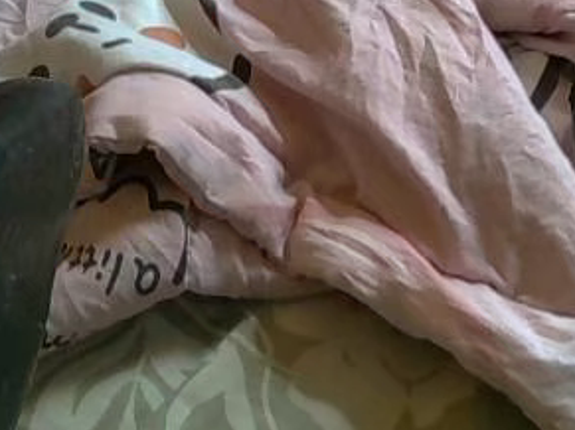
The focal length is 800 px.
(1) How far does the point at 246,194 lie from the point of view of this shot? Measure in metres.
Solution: about 0.360 metres
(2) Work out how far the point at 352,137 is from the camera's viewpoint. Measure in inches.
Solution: about 14.4 inches
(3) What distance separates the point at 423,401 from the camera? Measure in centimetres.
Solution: about 34.3 centimetres
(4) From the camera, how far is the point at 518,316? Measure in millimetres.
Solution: about 323 millimetres
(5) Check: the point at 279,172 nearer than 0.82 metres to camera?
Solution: yep
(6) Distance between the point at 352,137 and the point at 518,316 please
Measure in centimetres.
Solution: about 10.8 centimetres
